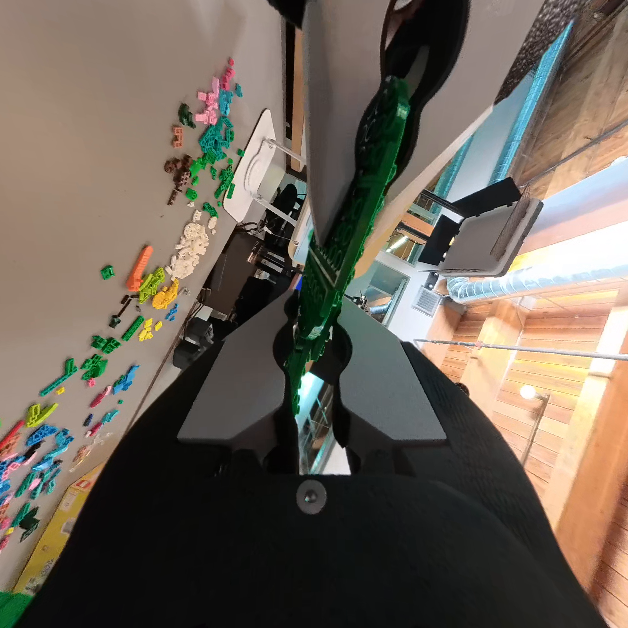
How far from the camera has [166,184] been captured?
0.371 metres

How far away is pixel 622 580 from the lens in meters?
1.601

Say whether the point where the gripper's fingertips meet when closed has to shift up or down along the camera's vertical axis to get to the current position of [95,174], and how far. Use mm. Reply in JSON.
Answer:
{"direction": "up", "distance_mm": 128}

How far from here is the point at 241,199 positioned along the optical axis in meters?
0.639

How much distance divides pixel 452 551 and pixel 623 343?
2781 millimetres

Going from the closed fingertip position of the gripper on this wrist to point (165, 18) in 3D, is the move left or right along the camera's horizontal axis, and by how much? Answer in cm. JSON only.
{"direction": "left", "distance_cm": 14.5}

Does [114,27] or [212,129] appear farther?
[212,129]

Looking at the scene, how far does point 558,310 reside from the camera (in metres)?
2.790

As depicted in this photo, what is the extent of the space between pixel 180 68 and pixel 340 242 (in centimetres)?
36.9

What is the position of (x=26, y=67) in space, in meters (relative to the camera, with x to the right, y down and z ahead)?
(-0.199, -0.171, 0.183)

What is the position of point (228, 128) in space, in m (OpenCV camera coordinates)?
(-0.145, -0.315, 0.447)

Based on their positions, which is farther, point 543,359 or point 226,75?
point 543,359

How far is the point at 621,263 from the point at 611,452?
1.255m

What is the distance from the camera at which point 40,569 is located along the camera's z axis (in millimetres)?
490

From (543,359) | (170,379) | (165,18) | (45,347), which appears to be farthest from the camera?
(543,359)

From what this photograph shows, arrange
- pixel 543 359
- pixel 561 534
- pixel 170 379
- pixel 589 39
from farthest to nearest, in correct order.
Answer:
pixel 589 39, pixel 543 359, pixel 561 534, pixel 170 379

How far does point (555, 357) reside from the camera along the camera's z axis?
8.493ft

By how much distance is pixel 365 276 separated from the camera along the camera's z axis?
14.459 ft

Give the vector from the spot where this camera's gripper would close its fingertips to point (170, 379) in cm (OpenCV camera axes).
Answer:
(-42.3, 20.5, 62.2)

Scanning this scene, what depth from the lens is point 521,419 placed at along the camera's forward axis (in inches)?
103.32

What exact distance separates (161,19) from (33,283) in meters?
0.285

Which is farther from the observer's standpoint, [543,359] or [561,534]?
[543,359]

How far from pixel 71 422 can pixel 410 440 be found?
1.840 ft

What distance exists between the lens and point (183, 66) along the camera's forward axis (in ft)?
0.999

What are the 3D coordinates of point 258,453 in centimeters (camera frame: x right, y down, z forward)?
(-1.5, 3.7, 7.1)

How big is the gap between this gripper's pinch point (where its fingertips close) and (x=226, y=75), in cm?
41.0

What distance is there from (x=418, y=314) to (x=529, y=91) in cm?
418.6
